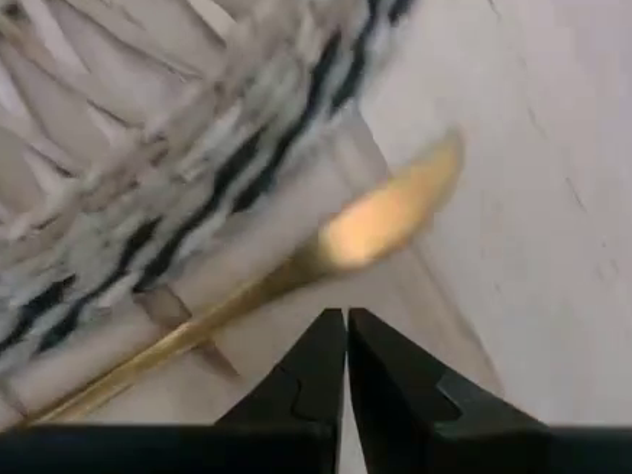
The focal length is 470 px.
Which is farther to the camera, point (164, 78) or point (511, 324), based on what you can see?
point (511, 324)

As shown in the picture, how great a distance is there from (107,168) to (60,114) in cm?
1.5

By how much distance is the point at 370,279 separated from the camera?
11.6 cm

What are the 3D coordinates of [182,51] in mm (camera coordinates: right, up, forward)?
(-29, 40, 100)

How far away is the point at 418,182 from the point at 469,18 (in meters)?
0.042

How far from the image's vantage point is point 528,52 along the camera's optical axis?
12.0cm

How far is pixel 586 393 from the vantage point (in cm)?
13.2

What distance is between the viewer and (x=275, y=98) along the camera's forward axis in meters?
0.105

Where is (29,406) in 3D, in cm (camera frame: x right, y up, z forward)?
(-6.5, -3.9, 10.3)

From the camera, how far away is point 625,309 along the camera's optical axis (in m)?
0.132

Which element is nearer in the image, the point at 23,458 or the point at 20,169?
the point at 23,458

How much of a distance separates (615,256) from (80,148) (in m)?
0.137

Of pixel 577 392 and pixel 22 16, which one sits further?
pixel 577 392

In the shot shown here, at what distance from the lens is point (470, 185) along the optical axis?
12.0 cm

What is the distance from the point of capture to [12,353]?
99mm

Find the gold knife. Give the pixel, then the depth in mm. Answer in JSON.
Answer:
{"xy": [268, 281], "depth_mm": 111}

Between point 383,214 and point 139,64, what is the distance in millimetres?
65

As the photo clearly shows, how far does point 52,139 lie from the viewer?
0.097m
